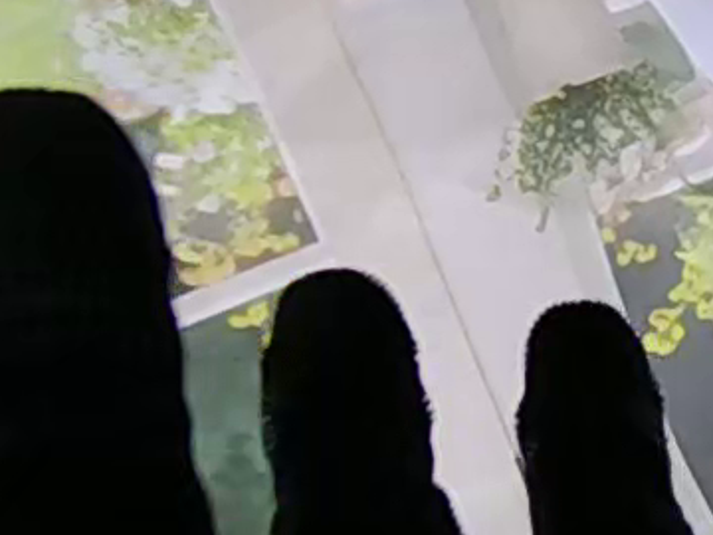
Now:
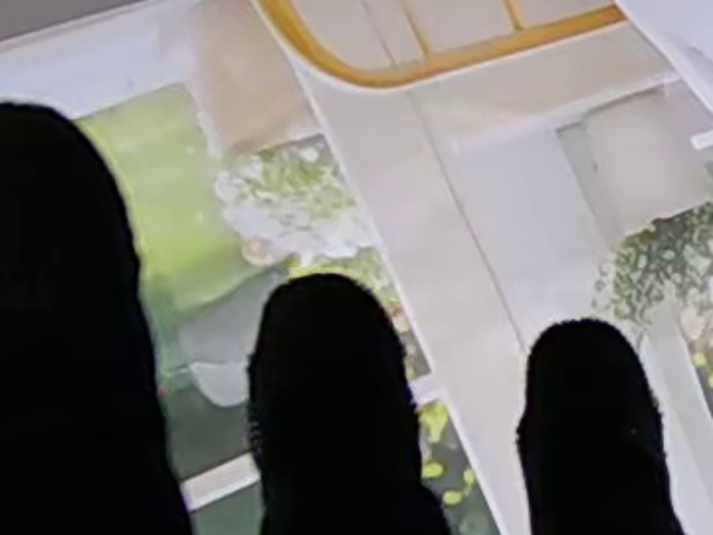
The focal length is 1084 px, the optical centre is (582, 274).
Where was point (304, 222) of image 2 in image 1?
[175, 74]
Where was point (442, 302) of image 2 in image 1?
[332, 168]
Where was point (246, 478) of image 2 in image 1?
hidden
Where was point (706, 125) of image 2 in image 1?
out of view
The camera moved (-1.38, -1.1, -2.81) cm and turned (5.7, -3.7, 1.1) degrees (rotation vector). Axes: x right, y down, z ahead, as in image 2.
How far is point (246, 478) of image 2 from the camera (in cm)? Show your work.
Match in image 1: hidden, so can't triangulate
Depth by eye ≈ 48.0 cm
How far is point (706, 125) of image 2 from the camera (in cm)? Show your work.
Match in image 1: out of view, so can't triangulate
Depth by eye ≈ 58.7 cm
